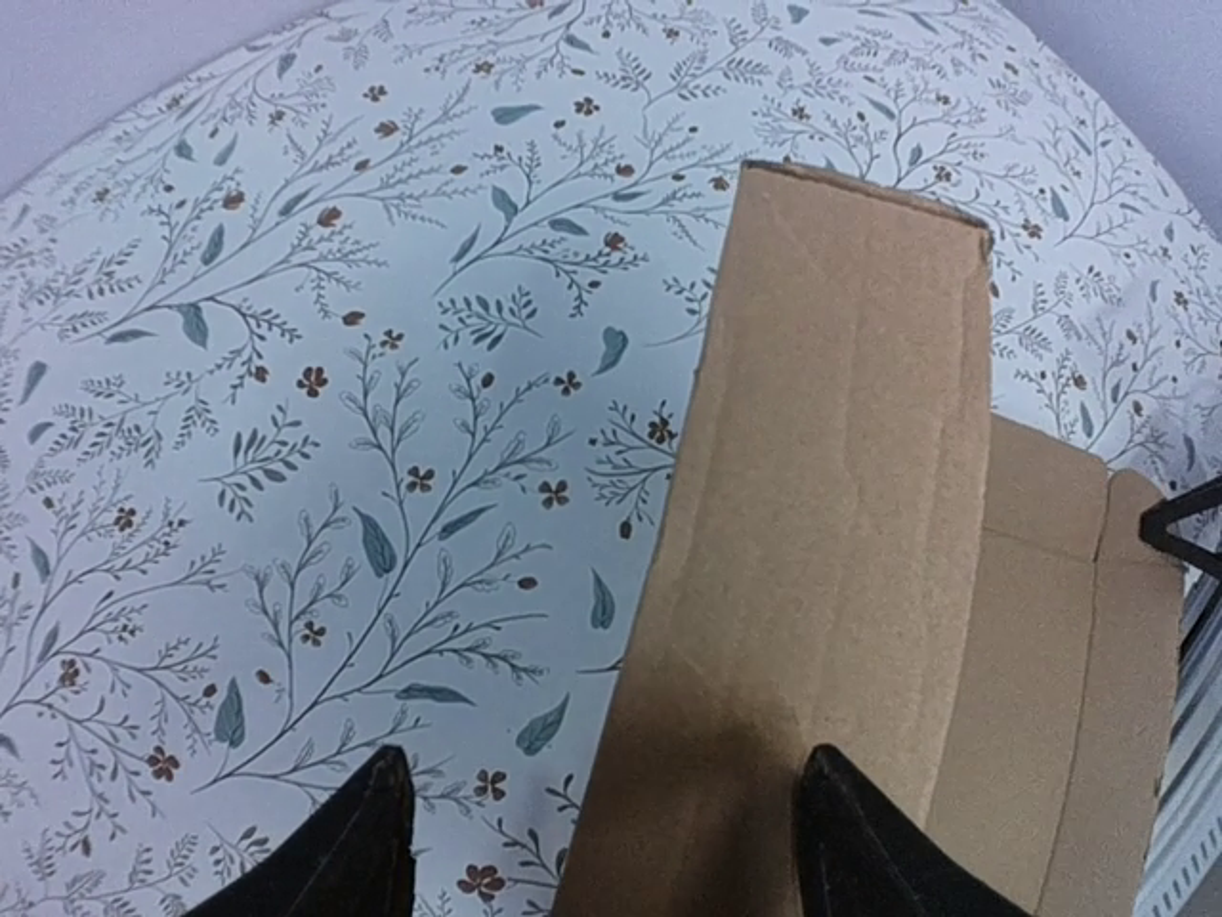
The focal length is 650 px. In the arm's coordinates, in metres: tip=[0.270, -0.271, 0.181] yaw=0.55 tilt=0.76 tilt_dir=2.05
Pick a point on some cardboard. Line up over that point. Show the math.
Cardboard: at (846, 597)
Spot straight below the gripper: (603, 775)
Gap right in the picture: about 0.044 m
Gap up in the picture: about 0.031 m
Picture right, in the arm's axes = (cos(yaw), sin(yaw)) = (cos(0.55), sin(0.55)) = (0.853, 0.523)
Picture up, in the arm's axes = (-sin(yaw), cos(yaw)) = (-0.523, 0.853)
Move = gap right * picture right + gap up * picture up = 0.044 * (0.853, 0.523) + 0.031 * (-0.523, 0.853) = (0.021, 0.049) m
Goal = tip + move = (0.270, -0.271) + (0.021, 0.049) = (0.291, -0.222) m
Length of the move = sqrt(0.021^2 + 0.049^2) = 0.053 m
Lined up before moving (within 0.02 m)? 0.053 >= 0.02, so no
